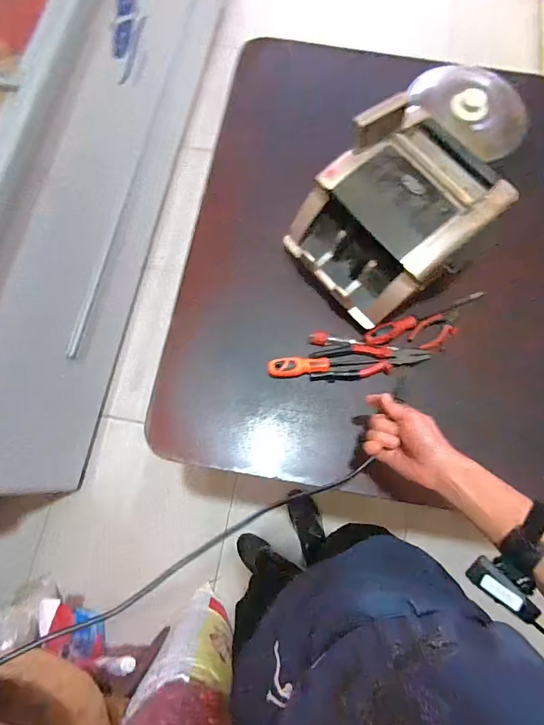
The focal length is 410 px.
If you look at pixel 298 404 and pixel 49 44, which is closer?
pixel 298 404

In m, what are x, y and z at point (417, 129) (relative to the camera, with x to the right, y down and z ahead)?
(0.237, -0.379, 0.670)

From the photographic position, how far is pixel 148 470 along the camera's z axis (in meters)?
1.443

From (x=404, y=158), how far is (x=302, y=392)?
41.7 cm

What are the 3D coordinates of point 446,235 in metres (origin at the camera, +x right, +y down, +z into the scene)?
(0.266, -0.194, 0.627)

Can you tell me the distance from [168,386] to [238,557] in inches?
32.68

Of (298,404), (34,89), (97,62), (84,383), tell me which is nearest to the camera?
(298,404)

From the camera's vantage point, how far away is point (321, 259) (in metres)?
0.740

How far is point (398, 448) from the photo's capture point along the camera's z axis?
545 mm

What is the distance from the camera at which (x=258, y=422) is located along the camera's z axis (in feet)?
2.354

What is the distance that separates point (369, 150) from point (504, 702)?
1109mm

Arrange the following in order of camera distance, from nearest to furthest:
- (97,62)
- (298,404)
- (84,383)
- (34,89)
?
(298,404), (34,89), (97,62), (84,383)

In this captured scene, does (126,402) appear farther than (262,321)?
Yes

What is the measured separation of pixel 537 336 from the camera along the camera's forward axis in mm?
966

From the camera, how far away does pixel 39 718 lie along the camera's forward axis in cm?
73.4

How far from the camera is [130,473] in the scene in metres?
1.435

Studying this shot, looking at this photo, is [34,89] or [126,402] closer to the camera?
[34,89]

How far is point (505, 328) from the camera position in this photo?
1.020 m

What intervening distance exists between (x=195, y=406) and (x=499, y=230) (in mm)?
839

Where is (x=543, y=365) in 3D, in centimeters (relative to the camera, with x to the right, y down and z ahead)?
(63.2, 0.8, 95.9)

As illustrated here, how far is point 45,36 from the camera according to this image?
827mm

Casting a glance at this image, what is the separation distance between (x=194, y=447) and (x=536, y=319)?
2.735 feet

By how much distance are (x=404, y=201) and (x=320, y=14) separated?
2.183m
